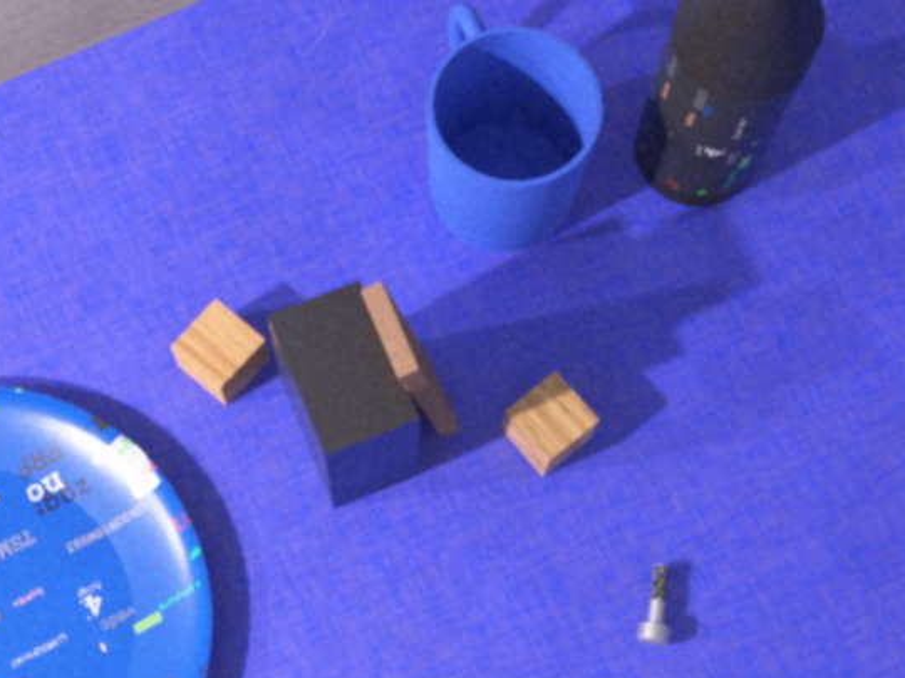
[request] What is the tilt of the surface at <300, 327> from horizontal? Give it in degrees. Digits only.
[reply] 0
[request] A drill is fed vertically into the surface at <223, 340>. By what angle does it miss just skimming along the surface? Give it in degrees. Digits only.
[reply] 90
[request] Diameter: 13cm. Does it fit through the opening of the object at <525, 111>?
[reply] nope
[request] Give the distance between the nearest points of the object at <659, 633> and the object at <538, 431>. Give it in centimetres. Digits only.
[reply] 7
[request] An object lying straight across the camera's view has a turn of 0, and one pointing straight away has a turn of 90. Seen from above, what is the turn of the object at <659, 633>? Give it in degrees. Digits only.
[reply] 82
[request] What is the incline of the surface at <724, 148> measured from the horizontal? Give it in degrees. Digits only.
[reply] 90
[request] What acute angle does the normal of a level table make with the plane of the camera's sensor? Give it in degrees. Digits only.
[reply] 72
